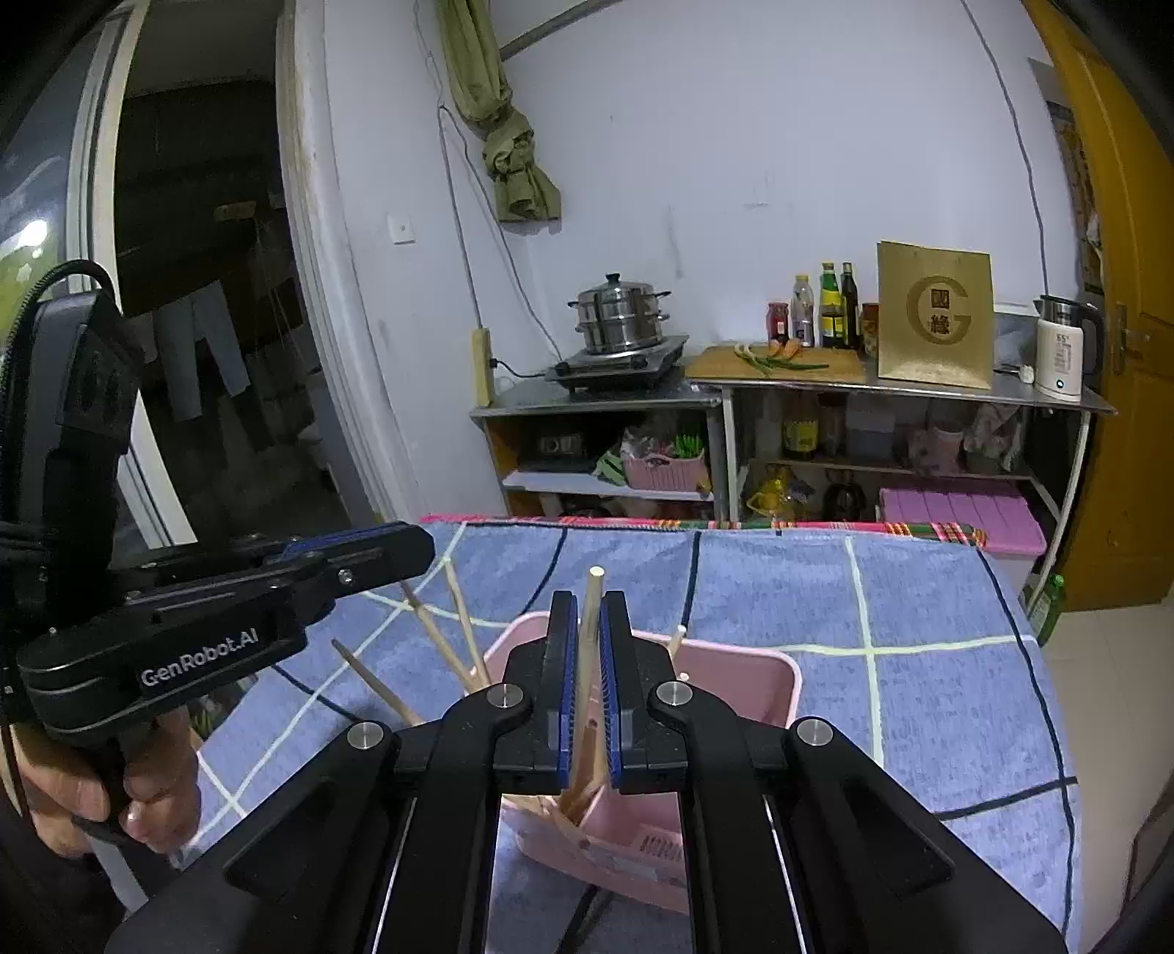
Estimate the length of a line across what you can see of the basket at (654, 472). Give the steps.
Physical size ≈ 22.6 cm
Opposite edges: (625, 474), (708, 471)
Size in pixels = √((708 - 625)² + (474 - 471)²) = 83 px
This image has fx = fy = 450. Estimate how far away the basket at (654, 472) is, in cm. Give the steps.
Depth = focal length · physical size / size in pixels = 450 · 22.6 / 83 = 122.5 cm
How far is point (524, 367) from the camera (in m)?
1.53
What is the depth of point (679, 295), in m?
1.38
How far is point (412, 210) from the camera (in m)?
1.03
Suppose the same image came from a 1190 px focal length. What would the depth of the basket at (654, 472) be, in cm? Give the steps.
Depth = focal length · physical size / size in pixels = 1190 · 22.6 / 83 = 324.0 cm
